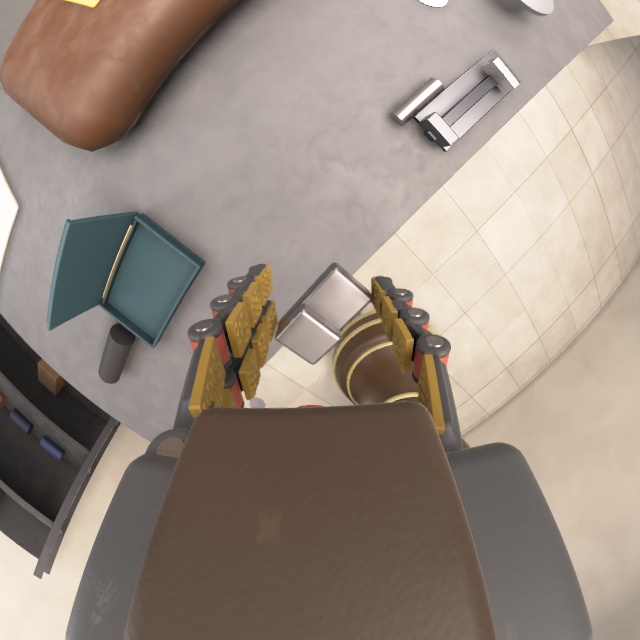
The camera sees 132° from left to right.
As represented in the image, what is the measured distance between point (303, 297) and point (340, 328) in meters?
0.032

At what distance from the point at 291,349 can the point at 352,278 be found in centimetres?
6.0

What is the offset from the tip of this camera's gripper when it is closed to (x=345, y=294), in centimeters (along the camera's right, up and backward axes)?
(1.4, 0.6, -0.3)

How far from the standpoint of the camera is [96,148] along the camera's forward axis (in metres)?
0.243

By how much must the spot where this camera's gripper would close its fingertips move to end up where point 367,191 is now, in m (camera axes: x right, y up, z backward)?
(0.066, 0.172, -0.192)

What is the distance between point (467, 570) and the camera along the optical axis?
0.55 inches

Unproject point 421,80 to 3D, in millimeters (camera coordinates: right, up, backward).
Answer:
(145, 341, -274)

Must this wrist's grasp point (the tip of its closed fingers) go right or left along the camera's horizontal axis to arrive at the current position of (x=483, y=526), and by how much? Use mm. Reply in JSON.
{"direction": "right", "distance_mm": 25}

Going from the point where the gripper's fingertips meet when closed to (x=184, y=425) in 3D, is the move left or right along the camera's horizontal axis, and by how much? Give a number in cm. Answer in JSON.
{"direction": "left", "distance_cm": 3.8}

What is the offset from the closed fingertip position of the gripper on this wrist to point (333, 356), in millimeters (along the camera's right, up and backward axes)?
(64, -186, -1168)

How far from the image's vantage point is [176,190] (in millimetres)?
351

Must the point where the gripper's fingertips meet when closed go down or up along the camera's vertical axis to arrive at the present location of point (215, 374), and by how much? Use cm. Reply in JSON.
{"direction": "down", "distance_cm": 2.9}

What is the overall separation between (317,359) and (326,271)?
0.058 meters

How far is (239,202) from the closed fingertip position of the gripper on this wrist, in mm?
280

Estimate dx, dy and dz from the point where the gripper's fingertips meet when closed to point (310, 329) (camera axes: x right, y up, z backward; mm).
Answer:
(-7, -16, -3)

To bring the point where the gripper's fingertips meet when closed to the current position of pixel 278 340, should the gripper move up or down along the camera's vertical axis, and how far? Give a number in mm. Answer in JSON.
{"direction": "down", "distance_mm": 23}

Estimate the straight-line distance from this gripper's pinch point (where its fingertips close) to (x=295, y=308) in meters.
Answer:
0.020

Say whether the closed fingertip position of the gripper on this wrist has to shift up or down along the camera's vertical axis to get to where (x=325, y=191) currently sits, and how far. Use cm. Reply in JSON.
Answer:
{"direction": "up", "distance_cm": 17.0}

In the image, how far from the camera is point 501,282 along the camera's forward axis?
1.208 metres

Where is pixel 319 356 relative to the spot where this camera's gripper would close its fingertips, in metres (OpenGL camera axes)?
(-0.002, -0.034, -0.013)
